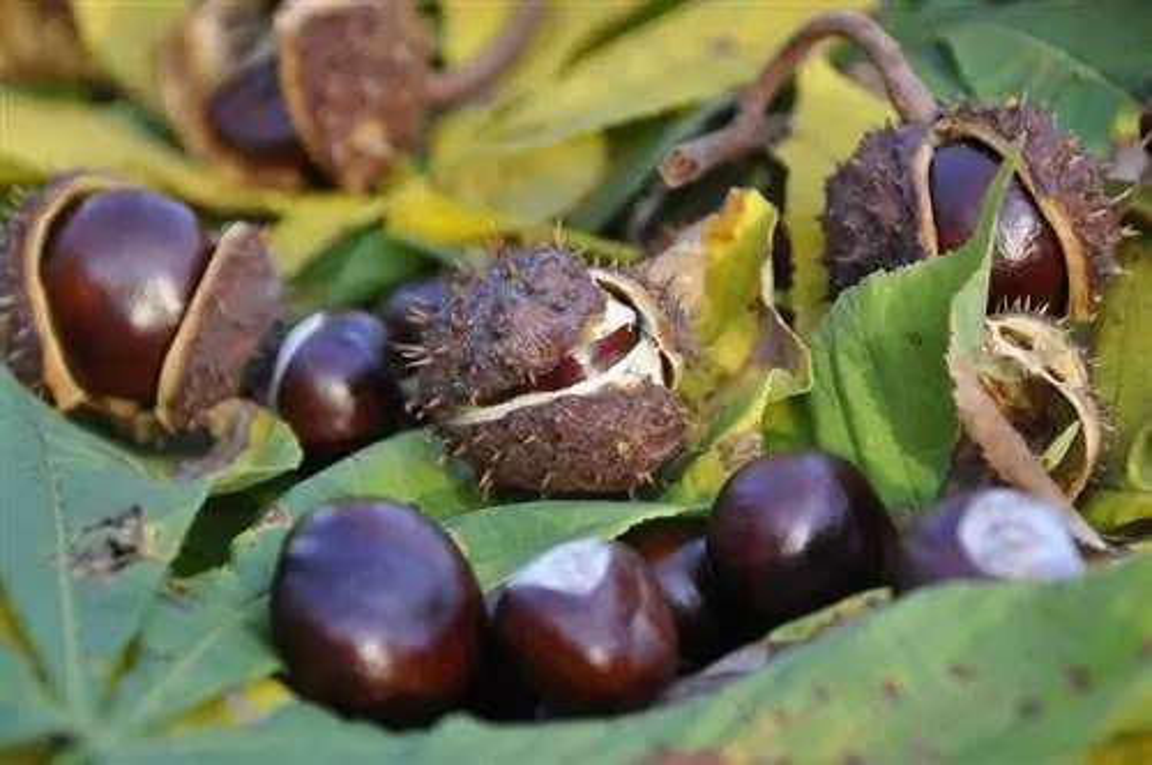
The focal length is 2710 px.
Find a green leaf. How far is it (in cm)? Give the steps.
Position in the image: (902, 365)
Opposite edges: (865, 471), (1008, 162)
Size in the image = √((1008 - 865)² + (471 - 162)²) = 340 px
Actual size ≈ 5.8 cm
Distance = focal length × actual size / size in the image = 2710 × 5.8 / 340 = 46.2 cm
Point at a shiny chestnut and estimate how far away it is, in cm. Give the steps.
Position in the image: (376, 614)
Opposite edges: (312, 512), (443, 713)
Size in the image = √((443 - 312)² + (713 - 512)²) = 240 px
Actual size ≈ 3.5 cm
Distance = focal length × actual size / size in the image = 2710 × 3.5 / 240 = 39.5 cm
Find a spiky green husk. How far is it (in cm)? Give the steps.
Position in the image: (895, 194)
Opposite edges: (828, 203), (1104, 180)
Size in the image = √((1104 - 828)² + (203 - 180)²) = 277 px
Actual size ≈ 5.0 cm
Distance = focal length × actual size / size in the image = 2710 × 5.0 / 277 = 48.9 cm
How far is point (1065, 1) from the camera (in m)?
0.589
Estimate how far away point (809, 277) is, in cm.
52.9
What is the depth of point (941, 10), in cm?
61.0
